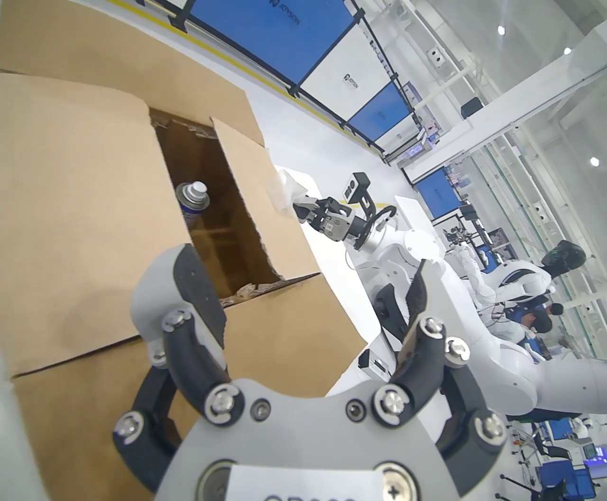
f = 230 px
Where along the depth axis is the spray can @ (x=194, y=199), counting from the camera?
The depth of the spray can @ (x=194, y=199) is 298 millimeters.
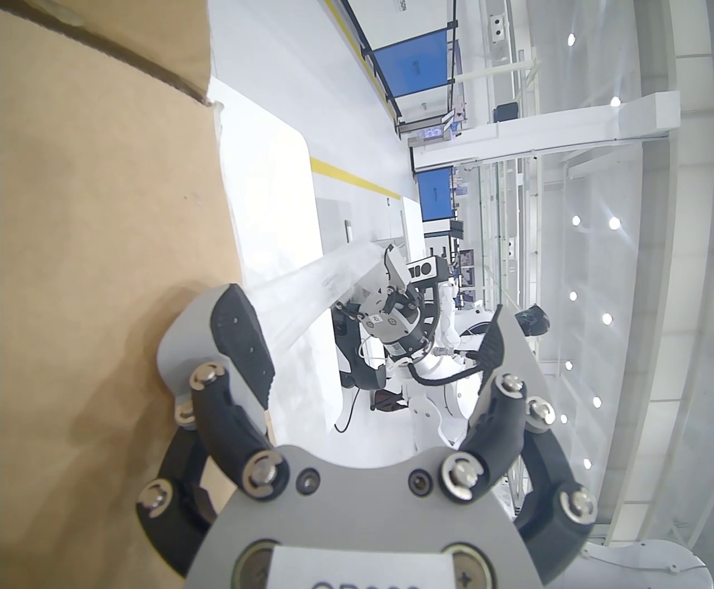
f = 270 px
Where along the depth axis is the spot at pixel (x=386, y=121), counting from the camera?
The depth of the spot at pixel (x=386, y=121) is 4370 millimeters.
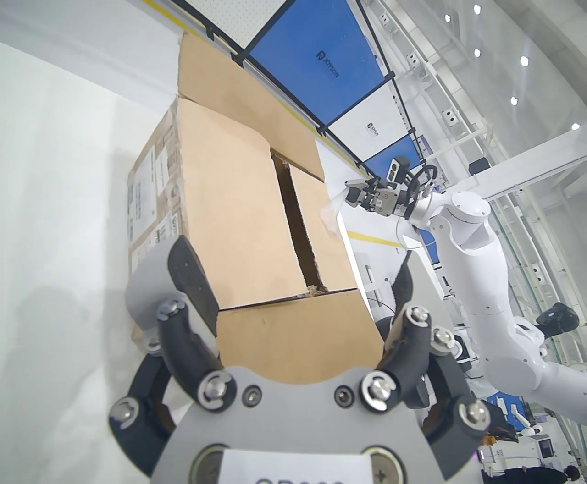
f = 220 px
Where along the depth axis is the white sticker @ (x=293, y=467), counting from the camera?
The depth of the white sticker @ (x=293, y=467) is 46 millimeters.
